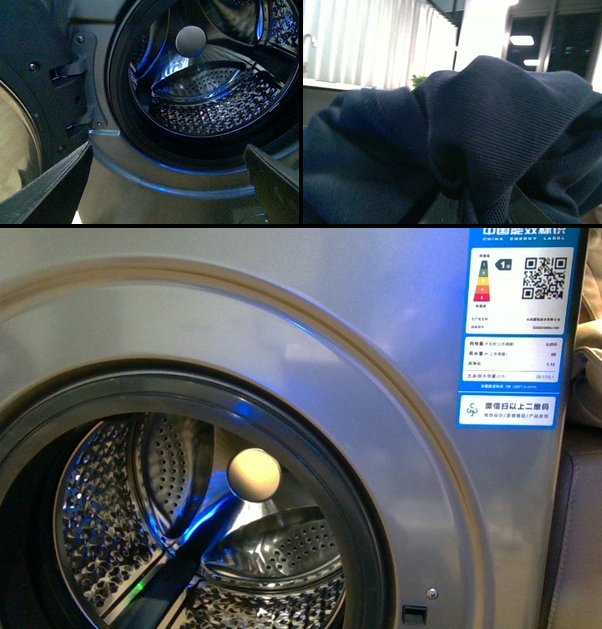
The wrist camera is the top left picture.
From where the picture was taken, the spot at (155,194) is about 43.4 cm away.
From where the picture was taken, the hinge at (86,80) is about 28.4 cm away.
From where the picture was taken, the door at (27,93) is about 19.8 cm away.
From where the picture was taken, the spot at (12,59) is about 18.0 cm away.
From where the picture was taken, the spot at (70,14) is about 23.1 cm away.
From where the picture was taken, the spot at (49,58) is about 21.5 cm away.
